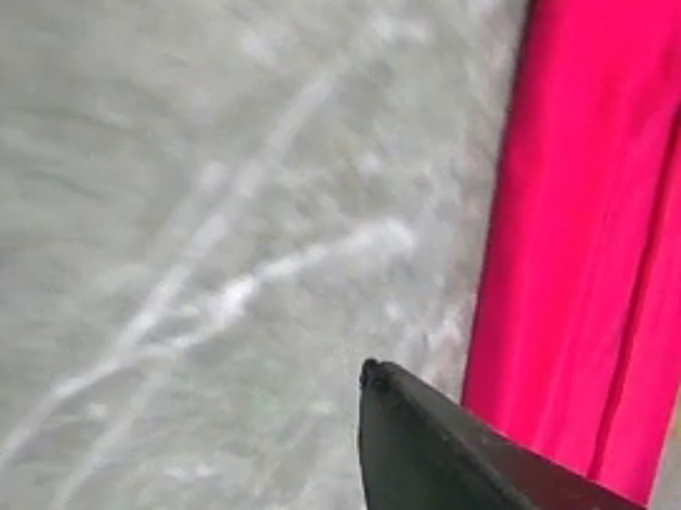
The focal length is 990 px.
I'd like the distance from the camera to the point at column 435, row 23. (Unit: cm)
Roughly 33.2 centimeters from the viewpoint.

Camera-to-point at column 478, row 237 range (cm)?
Close to 40.6 centimeters.

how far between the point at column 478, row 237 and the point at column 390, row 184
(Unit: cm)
Roughly 7.4 centimeters.

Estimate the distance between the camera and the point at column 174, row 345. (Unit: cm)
Looks like 28.6 centimeters.

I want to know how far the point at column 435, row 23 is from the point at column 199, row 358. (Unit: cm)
My estimate is 13.4 centimeters.

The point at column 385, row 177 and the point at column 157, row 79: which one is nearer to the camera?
Should be the point at column 157, row 79.

